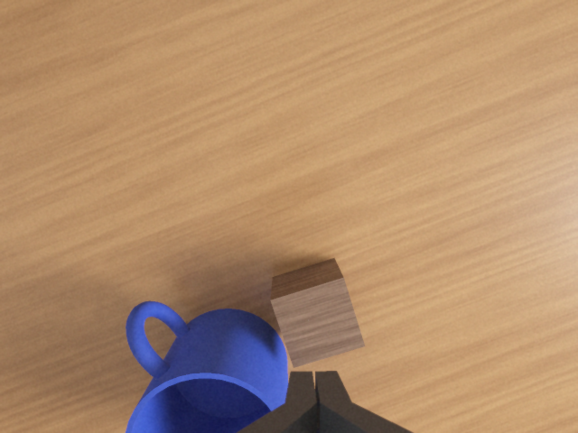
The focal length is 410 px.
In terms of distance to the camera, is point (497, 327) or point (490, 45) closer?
point (490, 45)

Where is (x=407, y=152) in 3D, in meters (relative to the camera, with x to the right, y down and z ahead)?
(0.082, -0.045, 0.282)

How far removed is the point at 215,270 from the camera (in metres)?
0.294

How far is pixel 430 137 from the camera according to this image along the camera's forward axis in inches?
11.05

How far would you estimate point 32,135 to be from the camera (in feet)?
0.910

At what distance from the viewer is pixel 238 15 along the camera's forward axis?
0.876ft

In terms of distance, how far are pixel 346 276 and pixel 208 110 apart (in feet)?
0.495

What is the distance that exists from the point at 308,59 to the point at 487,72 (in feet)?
0.395

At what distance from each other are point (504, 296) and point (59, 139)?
1.094ft

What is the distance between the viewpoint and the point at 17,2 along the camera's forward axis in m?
0.264

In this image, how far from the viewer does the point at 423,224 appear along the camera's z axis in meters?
0.290

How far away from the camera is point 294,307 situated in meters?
0.250

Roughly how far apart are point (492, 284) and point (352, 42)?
0.198 meters

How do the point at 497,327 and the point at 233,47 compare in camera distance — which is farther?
the point at 497,327

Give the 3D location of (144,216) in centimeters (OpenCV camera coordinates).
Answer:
(-10.1, 0.0, 28.7)

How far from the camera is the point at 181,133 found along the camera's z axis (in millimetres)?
278

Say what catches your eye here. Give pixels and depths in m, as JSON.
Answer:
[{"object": "block", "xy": [315, 313], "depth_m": 0.250}, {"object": "mug", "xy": [211, 355], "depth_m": 0.229}]

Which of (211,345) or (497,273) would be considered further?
(497,273)
